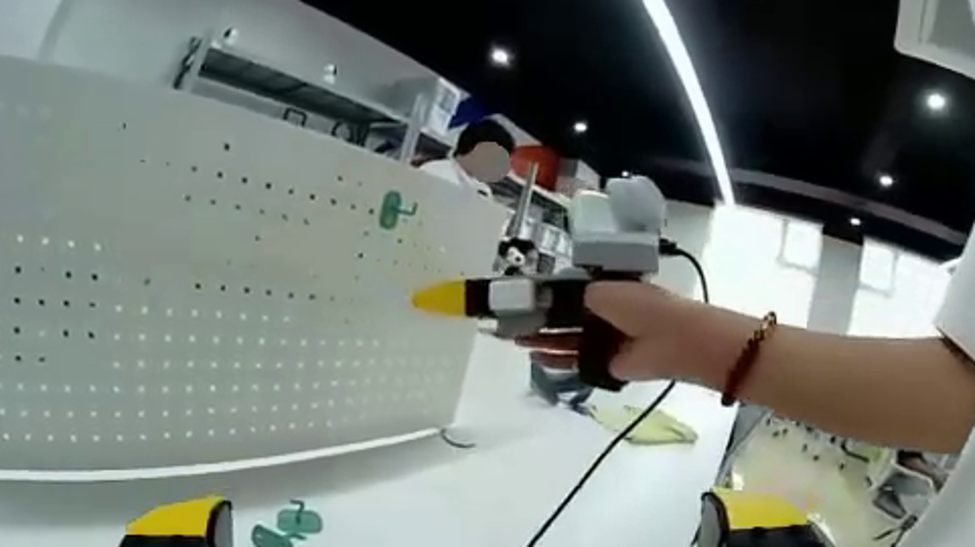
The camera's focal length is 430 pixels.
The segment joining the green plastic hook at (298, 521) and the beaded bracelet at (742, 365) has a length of 39.2 cm.
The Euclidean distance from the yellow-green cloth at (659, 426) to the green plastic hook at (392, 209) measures 77.7 cm.
